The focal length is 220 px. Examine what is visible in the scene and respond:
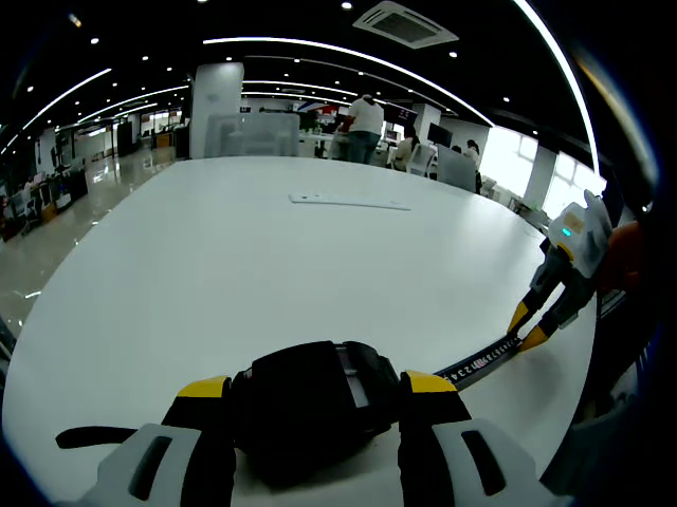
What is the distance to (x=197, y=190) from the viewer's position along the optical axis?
1.482ft

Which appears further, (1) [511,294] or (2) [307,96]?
(2) [307,96]

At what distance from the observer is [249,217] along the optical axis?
35.9 centimetres

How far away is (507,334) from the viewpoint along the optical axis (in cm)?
20.9

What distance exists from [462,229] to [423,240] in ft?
0.702

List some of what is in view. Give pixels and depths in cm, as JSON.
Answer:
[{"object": "black tape measure case", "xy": [312, 406], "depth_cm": 6.7}, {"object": "table", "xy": [307, 264], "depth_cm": 27.5}]

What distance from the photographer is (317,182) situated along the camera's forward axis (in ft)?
1.971

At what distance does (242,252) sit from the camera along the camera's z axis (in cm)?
27.4

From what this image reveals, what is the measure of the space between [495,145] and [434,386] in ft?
22.522

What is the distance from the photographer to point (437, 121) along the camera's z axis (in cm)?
522.9

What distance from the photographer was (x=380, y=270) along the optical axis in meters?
0.289

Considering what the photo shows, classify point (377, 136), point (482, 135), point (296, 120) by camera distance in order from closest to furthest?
point (296, 120) < point (377, 136) < point (482, 135)

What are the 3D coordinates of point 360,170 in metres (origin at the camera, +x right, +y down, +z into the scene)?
(0.145, -0.409, 0.859)

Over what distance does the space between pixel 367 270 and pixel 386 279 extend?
2.7 centimetres

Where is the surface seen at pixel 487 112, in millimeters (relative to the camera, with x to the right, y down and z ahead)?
(4201, -4073, 3556)

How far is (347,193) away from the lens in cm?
54.6

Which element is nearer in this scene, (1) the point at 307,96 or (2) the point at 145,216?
(2) the point at 145,216

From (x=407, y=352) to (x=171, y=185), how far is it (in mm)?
648
